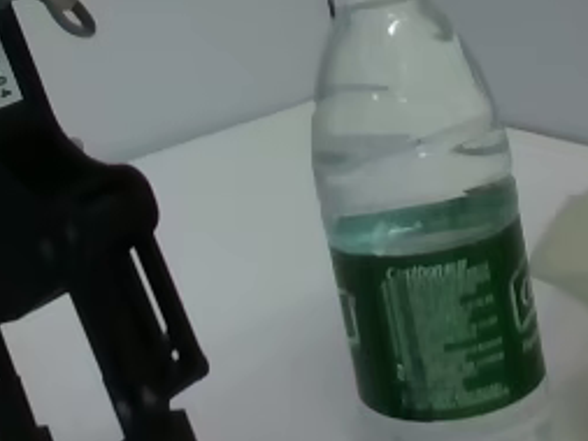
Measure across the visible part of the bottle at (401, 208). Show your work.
True span ≈ 5.7 cm
Edges: (324, 221), (515, 190)
Span in pixels = √((515 − 324)² + (221 − 190)²) = 193 px
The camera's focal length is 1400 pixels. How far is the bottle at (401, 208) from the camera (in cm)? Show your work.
Distance = focal length × true span / span in pixels = 1400 × 5.7 / 193 = 41.3 cm
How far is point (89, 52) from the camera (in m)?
0.880
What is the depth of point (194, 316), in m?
0.617
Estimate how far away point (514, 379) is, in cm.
42.1
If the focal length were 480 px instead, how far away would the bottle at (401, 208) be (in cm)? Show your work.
Distance = focal length × true span / span in pixels = 480 × 5.7 / 193 = 14.2 cm
